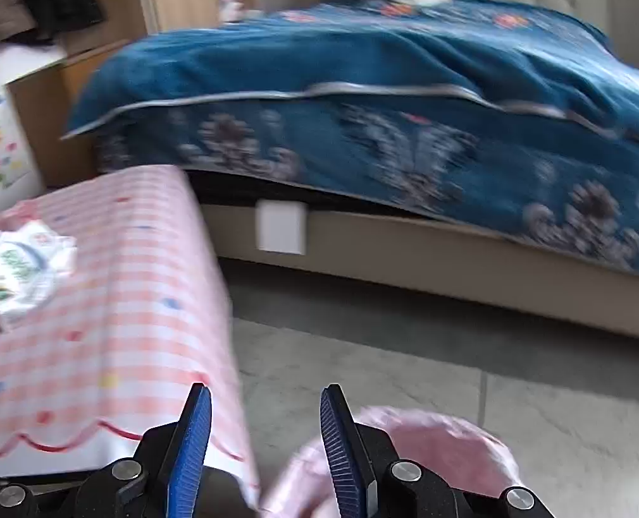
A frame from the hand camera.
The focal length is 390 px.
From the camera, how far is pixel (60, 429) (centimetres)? about 20.9 centimetres
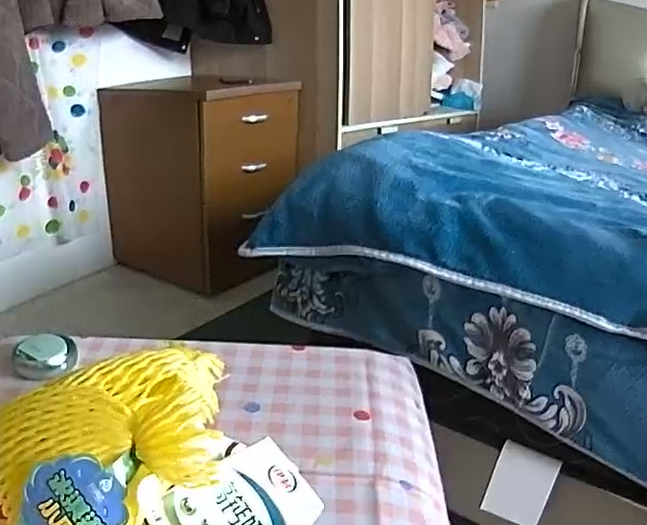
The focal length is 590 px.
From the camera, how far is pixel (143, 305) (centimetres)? about 161.0 centimetres
